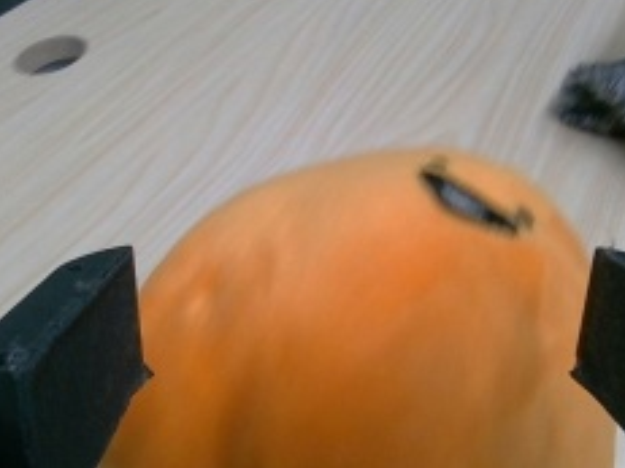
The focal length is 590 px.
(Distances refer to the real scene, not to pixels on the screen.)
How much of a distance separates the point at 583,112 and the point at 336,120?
128mm

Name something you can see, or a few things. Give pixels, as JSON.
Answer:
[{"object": "plush", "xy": [372, 363]}]

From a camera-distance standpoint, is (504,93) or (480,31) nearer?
(504,93)

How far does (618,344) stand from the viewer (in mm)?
90

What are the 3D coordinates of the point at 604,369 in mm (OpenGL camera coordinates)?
(47, -22, -94)

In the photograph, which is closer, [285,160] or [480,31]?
[285,160]

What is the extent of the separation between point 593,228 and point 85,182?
0.253 meters

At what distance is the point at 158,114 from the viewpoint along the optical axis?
346 millimetres

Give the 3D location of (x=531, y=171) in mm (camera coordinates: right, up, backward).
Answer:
(107, 30, -289)

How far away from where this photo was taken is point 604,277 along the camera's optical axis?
0.307ft

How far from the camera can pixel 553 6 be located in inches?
15.32

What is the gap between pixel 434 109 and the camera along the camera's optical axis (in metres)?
0.327

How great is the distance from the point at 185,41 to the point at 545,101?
234 millimetres

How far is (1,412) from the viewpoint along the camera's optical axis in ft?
0.204

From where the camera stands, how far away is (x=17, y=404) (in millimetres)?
62

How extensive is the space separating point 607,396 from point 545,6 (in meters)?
0.361

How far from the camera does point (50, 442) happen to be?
0.067 meters

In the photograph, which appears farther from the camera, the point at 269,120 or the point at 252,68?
the point at 252,68
